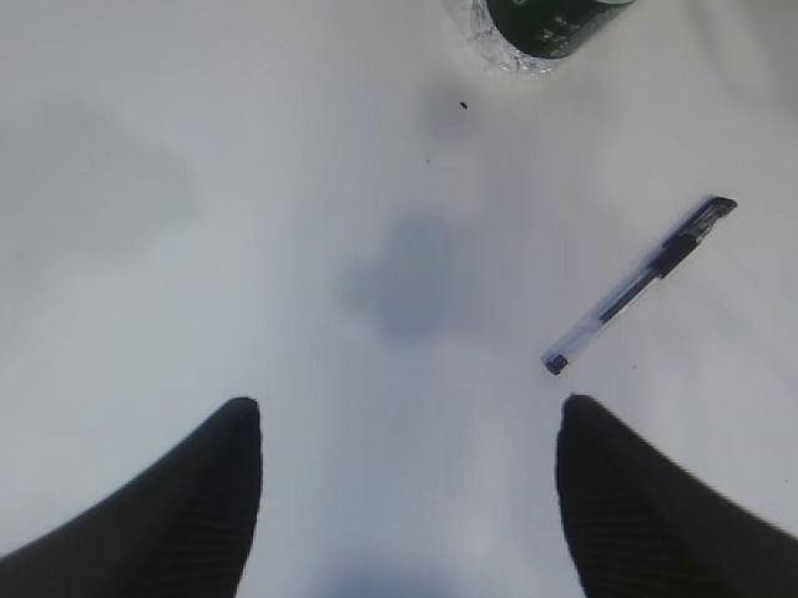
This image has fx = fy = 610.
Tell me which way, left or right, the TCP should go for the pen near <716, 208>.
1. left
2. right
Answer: 2.
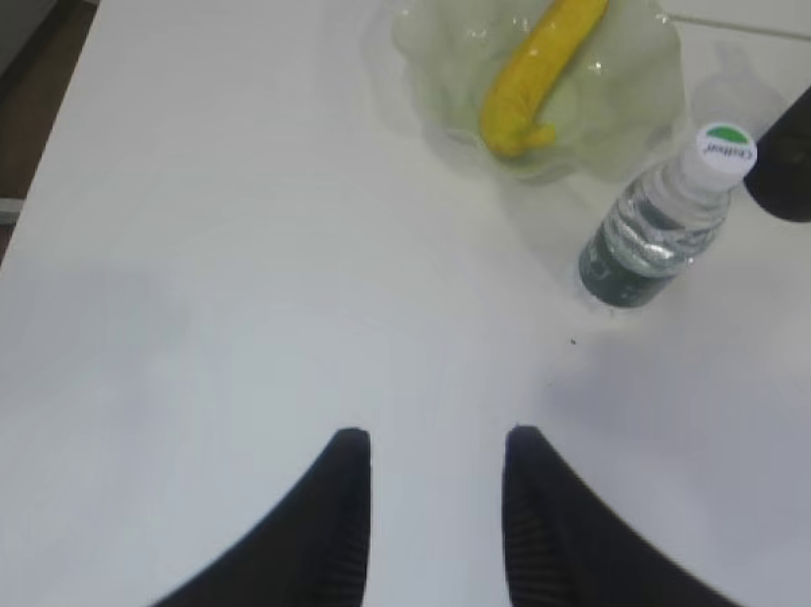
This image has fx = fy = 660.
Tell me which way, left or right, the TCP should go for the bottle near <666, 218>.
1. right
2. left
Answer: 1.
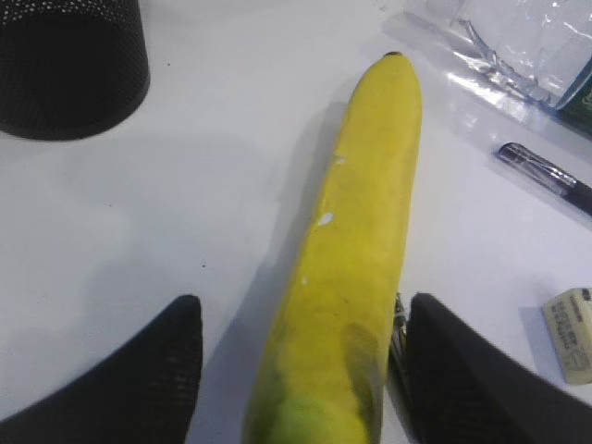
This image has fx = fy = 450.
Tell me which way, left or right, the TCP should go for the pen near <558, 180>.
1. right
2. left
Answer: 1.
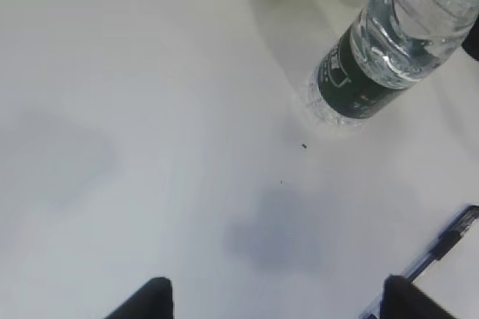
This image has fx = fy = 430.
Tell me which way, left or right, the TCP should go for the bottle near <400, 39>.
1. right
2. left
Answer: 1.
